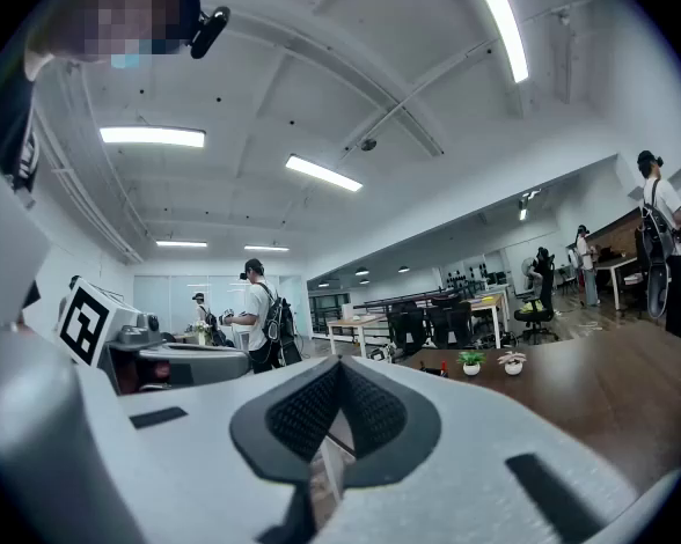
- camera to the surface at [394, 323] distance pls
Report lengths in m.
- Its depth is about 1.979 m.
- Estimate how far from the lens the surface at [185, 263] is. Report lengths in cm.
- About 402.4 cm from the camera.
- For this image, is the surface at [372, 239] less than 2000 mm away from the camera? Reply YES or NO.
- NO
